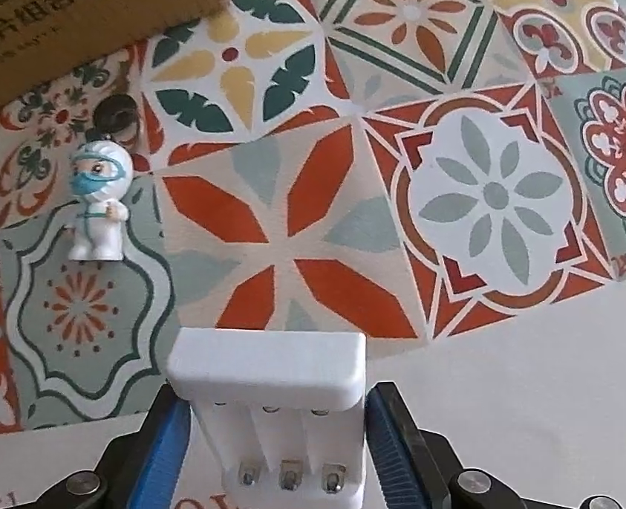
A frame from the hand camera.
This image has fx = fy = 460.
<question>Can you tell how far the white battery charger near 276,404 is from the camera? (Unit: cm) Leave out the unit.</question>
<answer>10.0</answer>
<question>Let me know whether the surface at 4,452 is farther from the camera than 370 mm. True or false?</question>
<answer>false</answer>
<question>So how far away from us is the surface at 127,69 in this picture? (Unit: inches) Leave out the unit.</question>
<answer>8.0</answer>
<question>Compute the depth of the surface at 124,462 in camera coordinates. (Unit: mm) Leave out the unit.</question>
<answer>79</answer>
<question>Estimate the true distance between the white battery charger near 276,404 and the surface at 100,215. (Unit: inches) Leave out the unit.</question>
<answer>4.6</answer>
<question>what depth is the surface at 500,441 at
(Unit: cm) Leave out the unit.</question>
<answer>15.9</answer>
